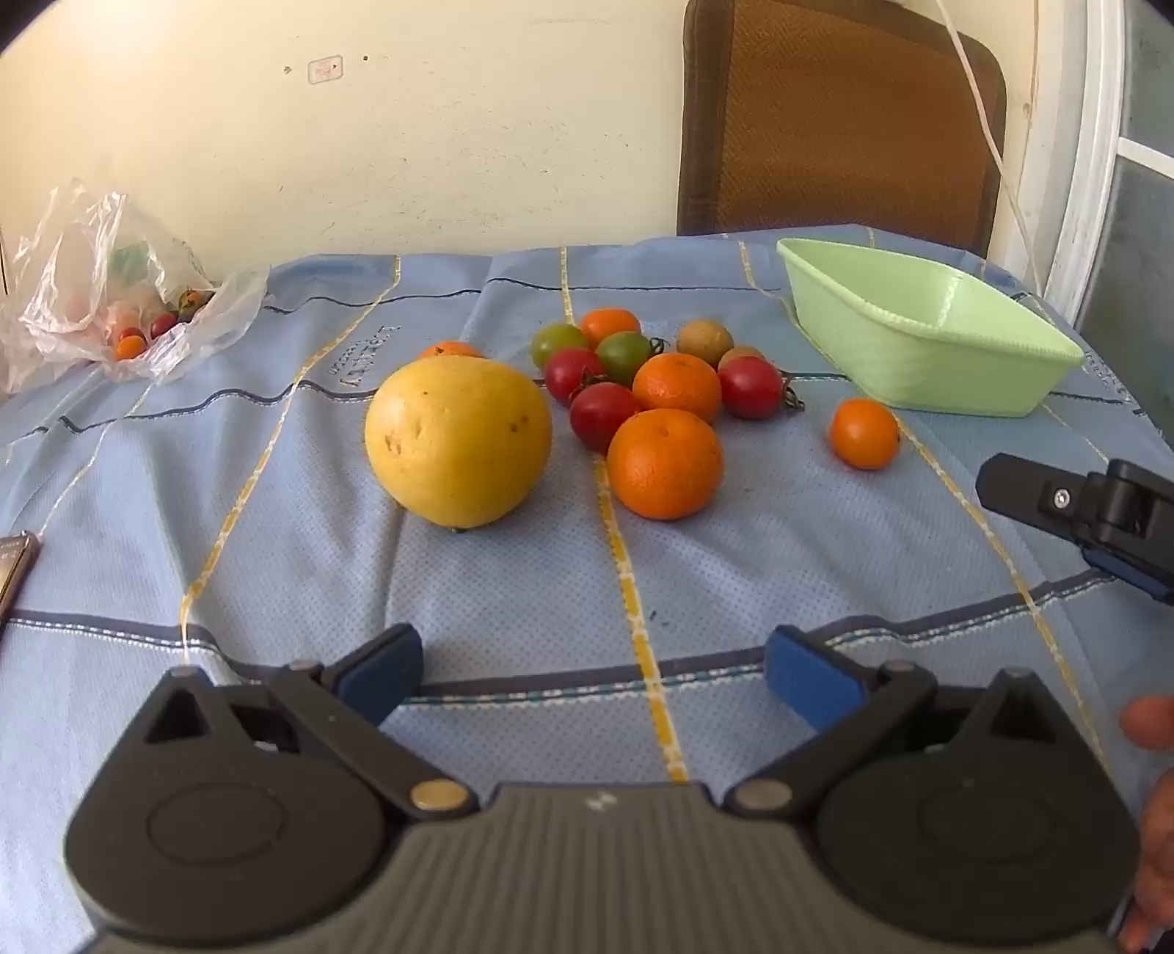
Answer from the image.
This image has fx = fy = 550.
Which object is smaller, the orange @ (666, 465) or the large yellow fruit @ (458, 432), in terms of real physical size?
=> the orange
If the green basket @ (923, 336) were picked up and set down at the orange @ (666, 465), which way would it have moved across the image: left or right?
=> left
Seen from the wrist camera, is moving the green basket @ (923, 336) toward the large yellow fruit @ (458, 432) a move to the right or to the left?
=> left
